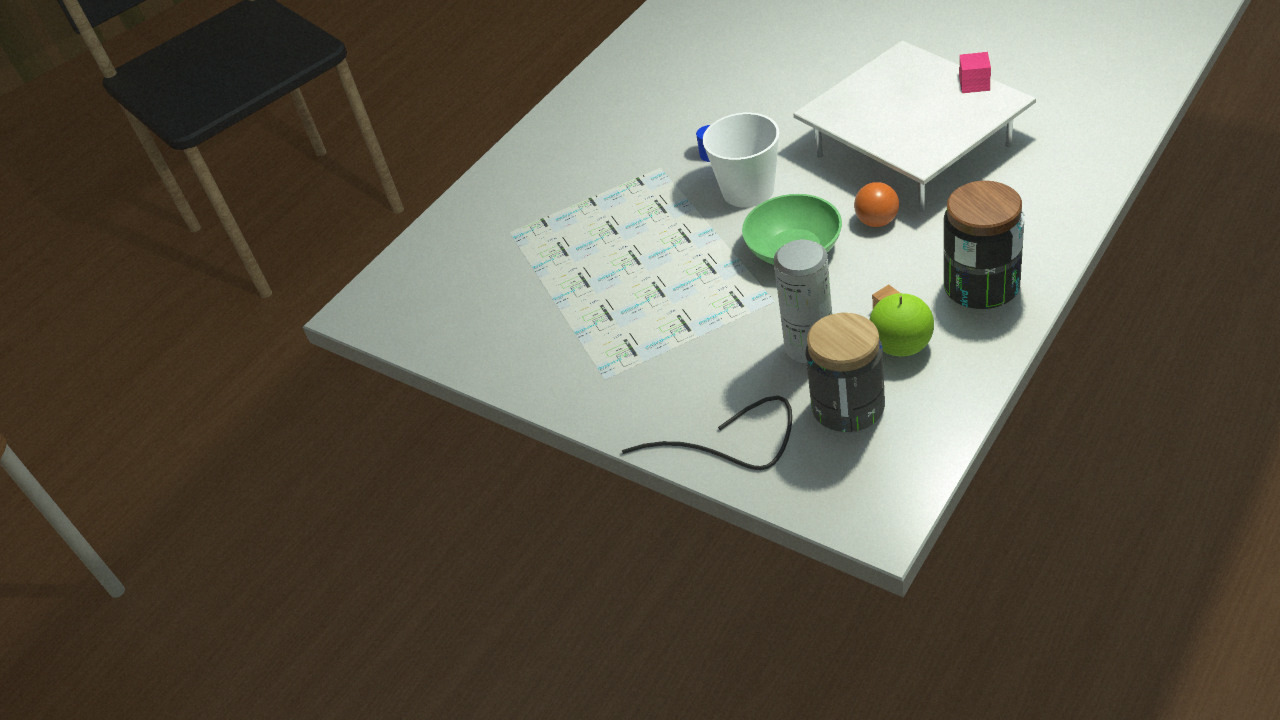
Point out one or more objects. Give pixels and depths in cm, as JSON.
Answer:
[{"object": "block", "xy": [974, 72], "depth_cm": 147.0}, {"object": "jar", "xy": [845, 372], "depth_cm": 119.1}]

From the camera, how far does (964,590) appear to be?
210.1cm

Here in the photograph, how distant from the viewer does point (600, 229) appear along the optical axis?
5.043 ft

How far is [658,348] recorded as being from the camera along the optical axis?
54.33 inches

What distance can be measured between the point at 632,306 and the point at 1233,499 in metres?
1.266

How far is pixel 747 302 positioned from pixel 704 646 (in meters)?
0.890

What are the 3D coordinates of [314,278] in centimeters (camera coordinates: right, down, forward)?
(-76.4, -19.1, 296.3)

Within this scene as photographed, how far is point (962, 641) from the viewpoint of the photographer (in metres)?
2.038

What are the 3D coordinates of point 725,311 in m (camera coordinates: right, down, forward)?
(0.095, -0.054, 1.402)

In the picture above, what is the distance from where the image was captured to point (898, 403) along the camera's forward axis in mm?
1269

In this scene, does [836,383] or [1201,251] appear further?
[1201,251]

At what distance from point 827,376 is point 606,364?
280 millimetres

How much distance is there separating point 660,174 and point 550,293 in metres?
0.236

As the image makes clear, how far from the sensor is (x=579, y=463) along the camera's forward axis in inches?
95.81

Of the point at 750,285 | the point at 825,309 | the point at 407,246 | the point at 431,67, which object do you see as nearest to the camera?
the point at 825,309

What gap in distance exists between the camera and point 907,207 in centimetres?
147.0

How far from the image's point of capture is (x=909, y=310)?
1.273 m

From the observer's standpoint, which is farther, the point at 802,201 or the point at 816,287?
the point at 802,201
